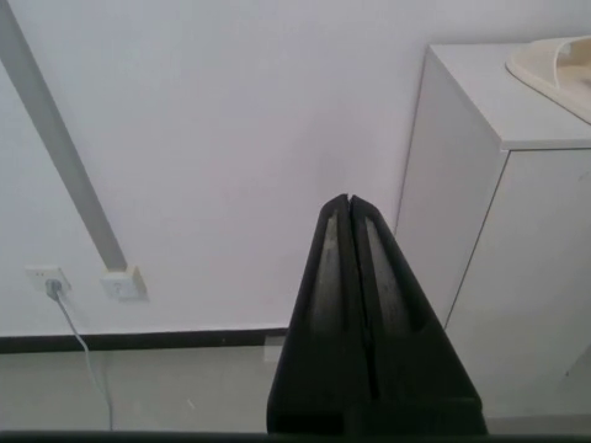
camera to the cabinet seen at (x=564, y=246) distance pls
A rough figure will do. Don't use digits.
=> sixteen inches
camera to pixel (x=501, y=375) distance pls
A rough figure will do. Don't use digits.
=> twenty-four inches
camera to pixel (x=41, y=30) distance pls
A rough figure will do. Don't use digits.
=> twenty inches
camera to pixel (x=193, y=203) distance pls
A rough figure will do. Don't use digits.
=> twenty-seven inches
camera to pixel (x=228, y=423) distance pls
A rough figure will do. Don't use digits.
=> thirty-three inches
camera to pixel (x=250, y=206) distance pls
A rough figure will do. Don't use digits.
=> twenty-seven inches
